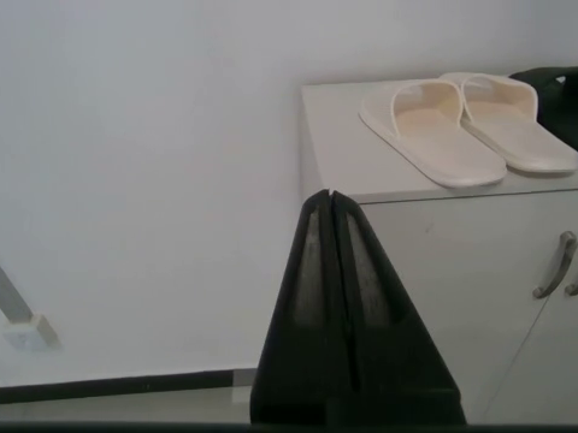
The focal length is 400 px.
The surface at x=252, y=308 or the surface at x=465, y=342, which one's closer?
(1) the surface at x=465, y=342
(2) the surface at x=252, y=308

1

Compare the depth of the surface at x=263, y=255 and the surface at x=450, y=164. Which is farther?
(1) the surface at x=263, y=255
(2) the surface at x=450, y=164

1

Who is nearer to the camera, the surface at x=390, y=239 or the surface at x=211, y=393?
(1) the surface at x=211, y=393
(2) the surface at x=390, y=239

2

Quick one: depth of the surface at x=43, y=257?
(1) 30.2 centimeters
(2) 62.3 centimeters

2

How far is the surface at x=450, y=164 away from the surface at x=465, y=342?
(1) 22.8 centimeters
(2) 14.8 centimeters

1

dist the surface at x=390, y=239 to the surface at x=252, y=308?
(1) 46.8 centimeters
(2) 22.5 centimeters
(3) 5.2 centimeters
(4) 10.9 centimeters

1

